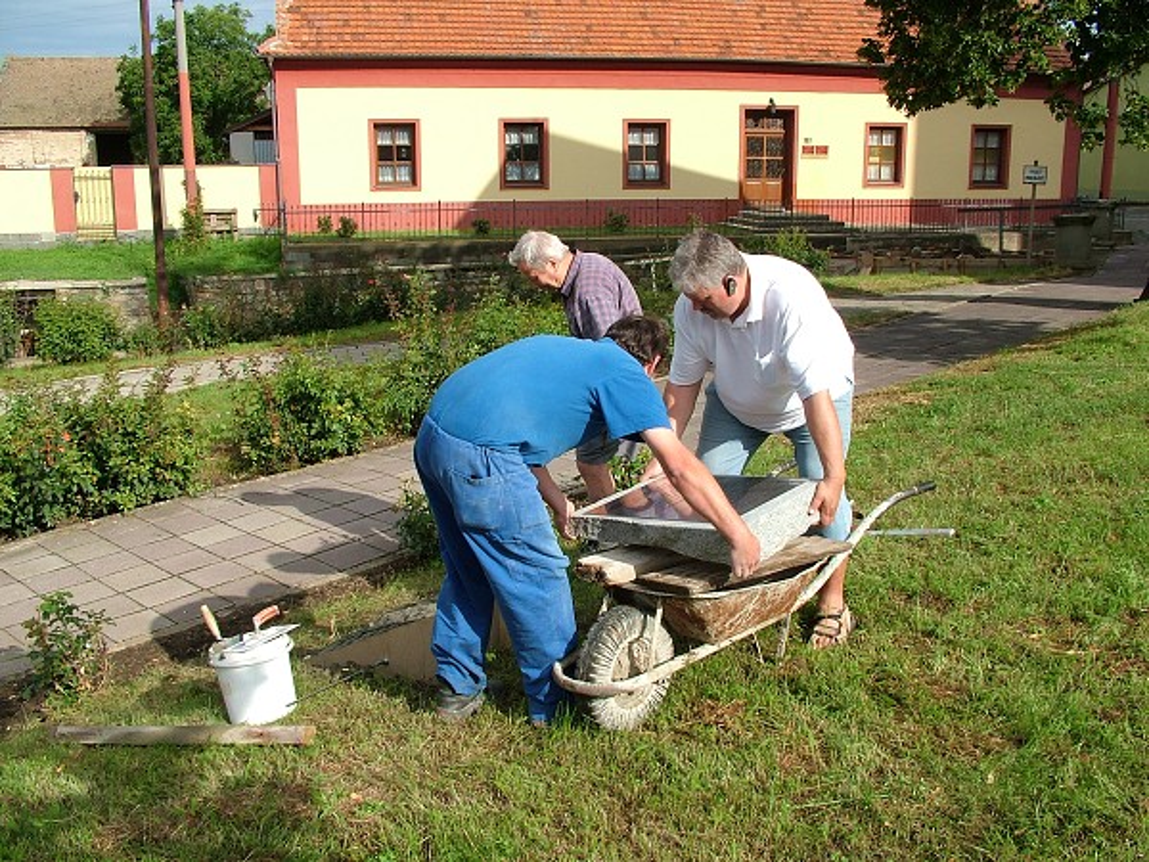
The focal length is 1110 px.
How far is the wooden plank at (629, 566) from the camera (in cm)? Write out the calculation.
Endpoints: (584, 577), (677, 553)
Real size: about 34.1 cm
Apparent size = sqrt((677 - 584)^2 + (577 - 553)^2) = 96 px
Depth = focal length * real size / apparent size = 1110 * 34.1 / 96 = 394.3 cm
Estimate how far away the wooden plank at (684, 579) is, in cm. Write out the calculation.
Endpoints: (638, 584), (727, 569)
Real size: about 31.4 cm
Apparent size = sqrt((727 - 638)^2 + (584 - 569)^2) = 90 px
Depth = focal length * real size / apparent size = 1110 * 31.4 / 90 = 387.3 cm
